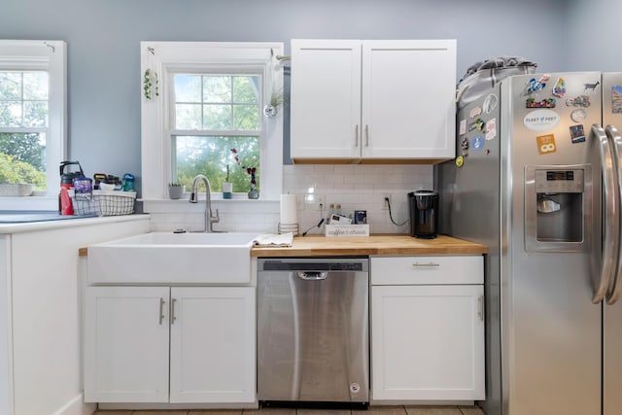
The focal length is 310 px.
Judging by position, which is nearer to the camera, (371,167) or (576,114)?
(576,114)

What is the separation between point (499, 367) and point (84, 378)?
2.14 meters

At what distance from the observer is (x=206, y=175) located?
2.34 m

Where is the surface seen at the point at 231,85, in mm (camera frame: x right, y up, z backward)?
(-601, 929, -2318)

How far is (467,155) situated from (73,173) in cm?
249

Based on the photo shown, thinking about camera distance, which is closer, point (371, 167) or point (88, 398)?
point (88, 398)

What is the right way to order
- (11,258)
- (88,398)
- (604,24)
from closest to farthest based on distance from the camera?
(11,258) → (88,398) → (604,24)

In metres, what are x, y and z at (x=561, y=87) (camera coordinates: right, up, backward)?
(1.15, 0.55, -1.41)

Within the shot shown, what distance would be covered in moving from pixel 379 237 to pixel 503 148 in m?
0.92

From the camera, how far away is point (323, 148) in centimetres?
194

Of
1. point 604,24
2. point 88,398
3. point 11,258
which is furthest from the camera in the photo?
point 604,24

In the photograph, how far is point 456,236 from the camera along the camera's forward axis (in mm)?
1953

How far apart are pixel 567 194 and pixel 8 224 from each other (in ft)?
8.14

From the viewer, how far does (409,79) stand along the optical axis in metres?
1.92

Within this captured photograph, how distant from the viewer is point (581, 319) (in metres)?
1.42

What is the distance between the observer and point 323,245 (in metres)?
1.70

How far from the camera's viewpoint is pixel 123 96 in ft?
7.44

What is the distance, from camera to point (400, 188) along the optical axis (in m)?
2.30

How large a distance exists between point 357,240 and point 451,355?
0.80m

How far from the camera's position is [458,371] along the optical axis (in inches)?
64.2

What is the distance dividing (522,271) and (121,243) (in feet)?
6.97

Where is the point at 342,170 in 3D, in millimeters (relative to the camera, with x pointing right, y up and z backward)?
(238, 278, -2299)

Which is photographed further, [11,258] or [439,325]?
[439,325]
